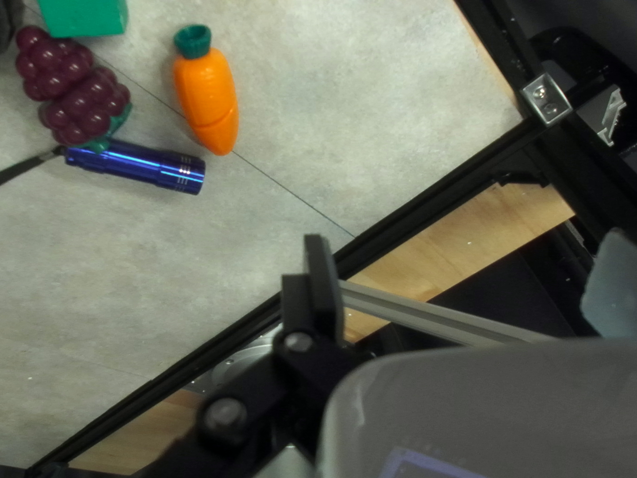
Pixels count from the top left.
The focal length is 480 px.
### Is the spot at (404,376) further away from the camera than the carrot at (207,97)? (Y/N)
N.

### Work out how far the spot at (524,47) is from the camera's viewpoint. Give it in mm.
Around 327 millimeters.

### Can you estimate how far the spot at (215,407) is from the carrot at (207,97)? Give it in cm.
Around 21.2 centimeters.

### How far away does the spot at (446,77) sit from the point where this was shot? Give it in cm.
Around 32.6 centimeters.

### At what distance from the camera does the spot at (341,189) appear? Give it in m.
Around 0.382 meters.

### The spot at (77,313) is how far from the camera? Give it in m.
Around 0.432 meters.

